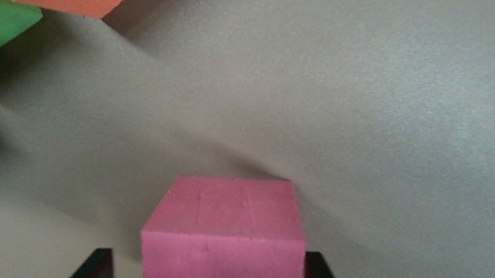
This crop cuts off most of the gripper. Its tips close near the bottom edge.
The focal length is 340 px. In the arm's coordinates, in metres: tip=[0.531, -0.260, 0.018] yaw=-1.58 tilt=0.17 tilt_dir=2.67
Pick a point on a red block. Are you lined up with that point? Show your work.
Red block: pixel (222, 266)
Spot straight below the gripper: (208, 270)
Gap right in the picture ≈ 0.011 m
Gap up in the picture ≈ 0.026 m
Picture right, in the arm's axes = (cos(yaw), sin(yaw)) = (cos(-1.58), sin(-1.58)) = (-0.009, -1.000)
Picture up, in the arm's axes = (-sin(yaw), cos(yaw)) = (1.000, -0.009)
Move = gap right · picture right + gap up · picture up = 0.011 · (-0.009, -1.000) + 0.026 · (1.000, -0.009) = (0.026, -0.011) m
Target = tip + move = (0.531, -0.260) + (0.026, -0.011) = (0.557, -0.271) m
Distance to move = √(0.026² + (-0.011)²) = 0.028 m
Lined up (within 0.02 m)? 0.028 ≥ 0.02, so no
